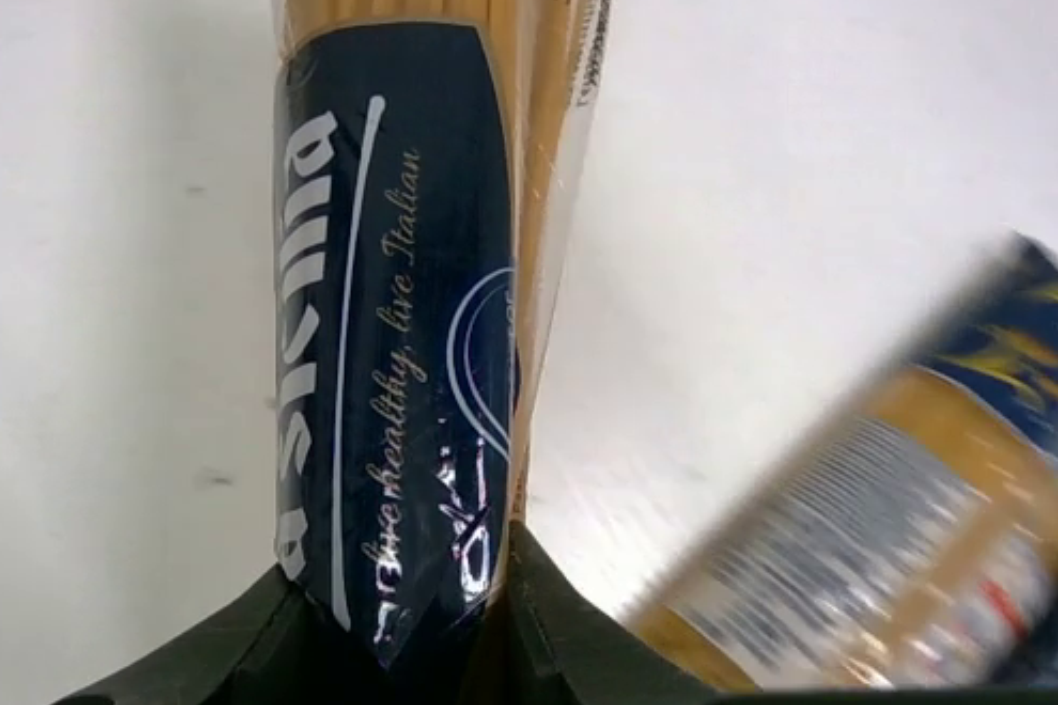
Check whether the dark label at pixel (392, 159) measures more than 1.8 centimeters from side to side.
Yes.

